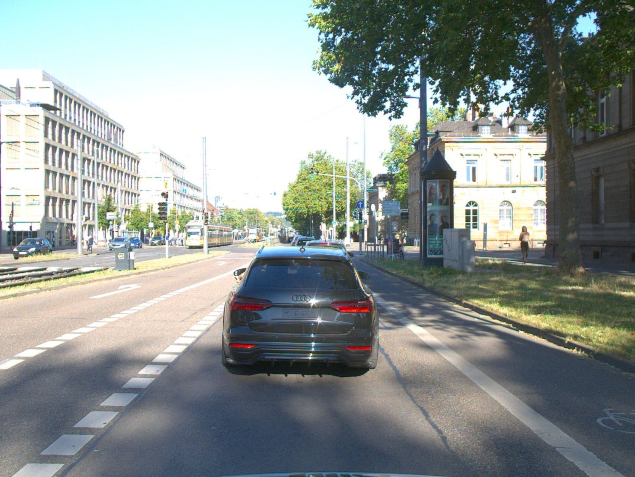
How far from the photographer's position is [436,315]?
535 inches

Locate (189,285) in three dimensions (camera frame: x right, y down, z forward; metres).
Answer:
(-4.05, 1.41, 20.20)

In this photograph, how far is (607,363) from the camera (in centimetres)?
831

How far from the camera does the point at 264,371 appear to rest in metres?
6.85

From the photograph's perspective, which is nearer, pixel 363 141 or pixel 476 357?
pixel 476 357

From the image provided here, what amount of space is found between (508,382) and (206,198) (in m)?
43.7

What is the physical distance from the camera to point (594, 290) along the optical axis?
1571cm

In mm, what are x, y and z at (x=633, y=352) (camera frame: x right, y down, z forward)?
(3997, 1375, 8191)

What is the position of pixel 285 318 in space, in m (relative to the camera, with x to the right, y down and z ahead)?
(-0.35, 0.82, 6.88)

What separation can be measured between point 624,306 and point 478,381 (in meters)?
6.74

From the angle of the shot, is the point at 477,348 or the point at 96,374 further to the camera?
the point at 477,348

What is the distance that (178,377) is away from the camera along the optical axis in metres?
7.20

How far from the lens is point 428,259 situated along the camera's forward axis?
2968 centimetres

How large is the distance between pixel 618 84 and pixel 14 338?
26901mm

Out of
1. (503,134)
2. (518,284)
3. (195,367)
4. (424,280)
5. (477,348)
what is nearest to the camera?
(195,367)

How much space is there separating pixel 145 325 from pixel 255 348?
487 centimetres

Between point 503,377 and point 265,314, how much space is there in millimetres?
2791

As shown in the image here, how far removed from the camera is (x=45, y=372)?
733cm

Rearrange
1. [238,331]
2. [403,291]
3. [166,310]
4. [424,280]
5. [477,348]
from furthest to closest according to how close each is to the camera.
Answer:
[424,280] → [403,291] → [166,310] → [477,348] → [238,331]

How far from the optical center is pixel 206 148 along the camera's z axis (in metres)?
49.6

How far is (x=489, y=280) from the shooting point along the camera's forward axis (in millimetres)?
19859

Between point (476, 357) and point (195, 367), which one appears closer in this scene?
point (195, 367)

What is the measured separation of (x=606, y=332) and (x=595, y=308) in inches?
122
